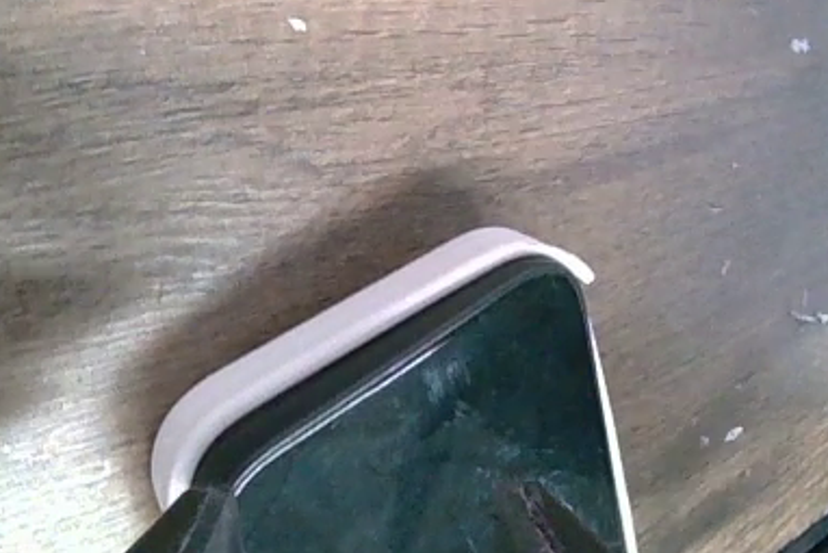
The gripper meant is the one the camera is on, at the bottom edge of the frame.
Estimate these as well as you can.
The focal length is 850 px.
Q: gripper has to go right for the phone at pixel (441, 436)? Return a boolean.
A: True
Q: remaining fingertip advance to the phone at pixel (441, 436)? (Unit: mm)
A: About 32 mm
